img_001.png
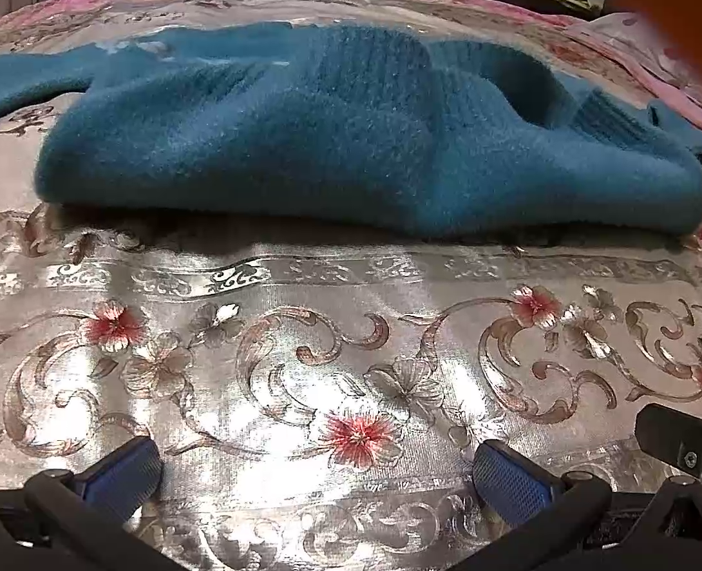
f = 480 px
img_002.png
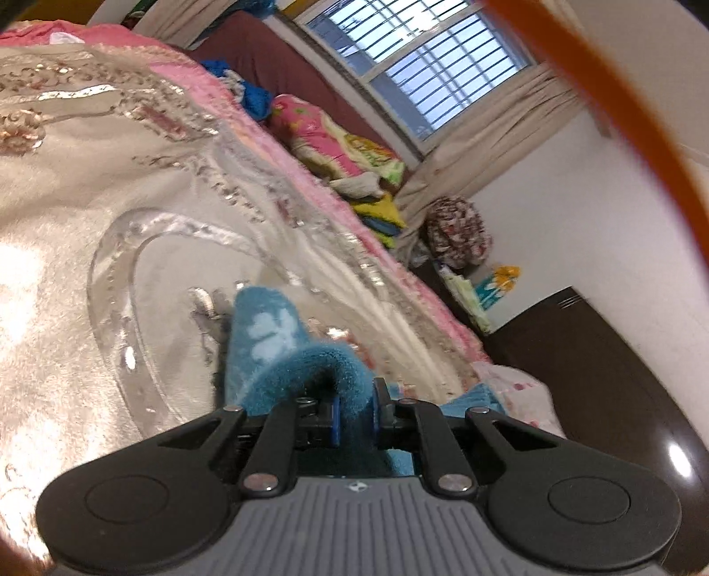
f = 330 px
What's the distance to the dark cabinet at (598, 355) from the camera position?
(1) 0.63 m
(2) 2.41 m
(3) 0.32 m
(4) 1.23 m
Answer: 4
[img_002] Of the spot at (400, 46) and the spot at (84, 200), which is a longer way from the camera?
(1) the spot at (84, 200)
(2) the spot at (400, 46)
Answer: 2
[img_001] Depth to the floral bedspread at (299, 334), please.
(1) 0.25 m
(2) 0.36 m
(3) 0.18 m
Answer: 3
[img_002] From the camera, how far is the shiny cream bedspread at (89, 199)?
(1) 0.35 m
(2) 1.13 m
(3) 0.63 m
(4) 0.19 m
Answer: 4
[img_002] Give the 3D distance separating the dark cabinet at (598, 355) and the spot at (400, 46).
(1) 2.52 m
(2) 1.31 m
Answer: 1
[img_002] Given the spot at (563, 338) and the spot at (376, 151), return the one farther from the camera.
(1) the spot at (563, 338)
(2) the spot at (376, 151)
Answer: 2
